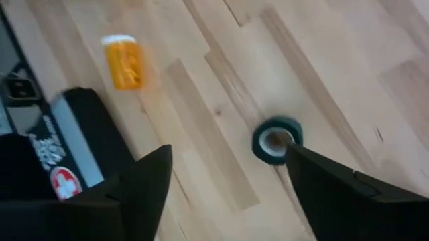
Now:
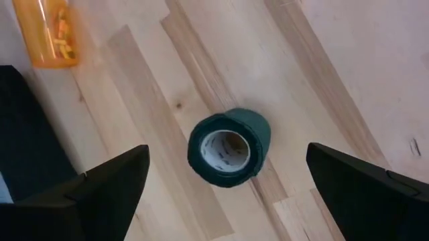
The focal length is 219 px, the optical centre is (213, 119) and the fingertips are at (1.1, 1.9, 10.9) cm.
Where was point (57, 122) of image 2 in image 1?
[124, 128]
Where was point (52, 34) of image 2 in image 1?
[125, 65]
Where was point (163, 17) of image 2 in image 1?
[205, 53]
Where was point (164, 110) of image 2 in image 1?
[207, 117]
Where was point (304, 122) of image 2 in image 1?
[306, 121]
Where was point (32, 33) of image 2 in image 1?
[114, 65]
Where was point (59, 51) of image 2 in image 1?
[129, 77]
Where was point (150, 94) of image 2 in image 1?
[197, 105]
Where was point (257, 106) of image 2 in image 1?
[274, 111]
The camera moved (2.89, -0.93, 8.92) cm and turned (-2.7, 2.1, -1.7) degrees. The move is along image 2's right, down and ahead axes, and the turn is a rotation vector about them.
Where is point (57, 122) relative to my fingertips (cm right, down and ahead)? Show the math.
Match in image 1: (124, 128)
Lens distortion: small
Without the rotation = (124, 128) rotated by (2.7, -2.1, 1.7) degrees = (114, 115)
Disparity in x = 114 - 57 = 57 px
Pixels from centre = 114 - 213 = -99 px
Depth = (focal length * move right - pixels from centre * move ahead) / disparity = (219 * 2.89 - (-99) * 8.92) / 57 = (632.91 - (-883.08)) / 57 = 1515.99 / 57 = 26.6 cm
Right of the camera ~ -19.1 cm
Down from the camera ~ 0.3 cm
Offset = (right, down, depth) - fingertips = (-19.1, 0.3, 26.6) - (1.1, 1.9, 10.9) = (-20.2, -1.6, 15.7) cm
Would closing now pinch that exact spot? no
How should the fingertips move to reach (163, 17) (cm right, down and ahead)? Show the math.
Match in image 1: (205, 53)
Lens distortion: small
Without the rotation = (205, 53) rotated by (2.7, -2.1, 1.7) degrees = (199, 41)
Disparity in x = 199 - 163 = 36 px
Pixels from centre = 199 - 213 = -14 px
Depth = (focal length * move right - pixels from centre * move ahead) / disparity = (219 * 2.89 - (-14) * 8.92) / 36 = (632.91 - (-124.88)) / 36 = 757.79 / 36 = 21.0 cm
Right of the camera = (x - centre x) * depth / focal length = (163 - 213) * 21.0 / 219 = -4.8 cm
Down from the camera = (y - centre y) * depth / focal length = (17 - 119) * 21.0 / 219 = -9.8 cm
Offset = (right, down, depth) - fingertips = (-4.8, -9.8, 21.0) - (1.1, 1.9, 10.9) = (-5.9, -11.7, 10.1) cm
Would closing now pinch that exact spot? no
